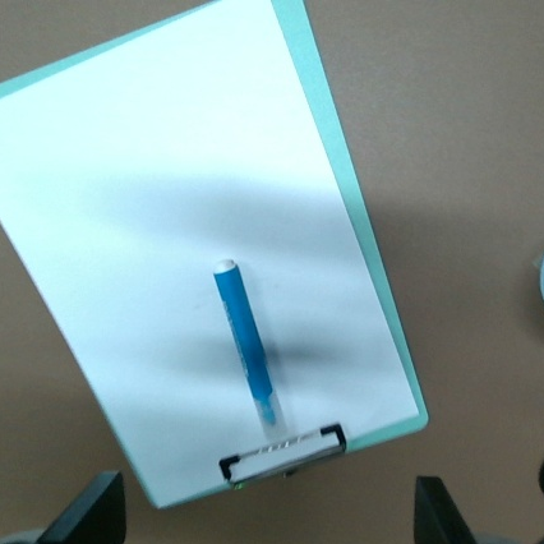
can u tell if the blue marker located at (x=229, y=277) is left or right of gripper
Left.

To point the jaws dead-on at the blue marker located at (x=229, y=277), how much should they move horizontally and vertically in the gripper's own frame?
Left by 3.8 centimeters / up by 6.1 centimeters.

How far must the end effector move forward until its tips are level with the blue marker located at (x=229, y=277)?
~16.5 centimeters.

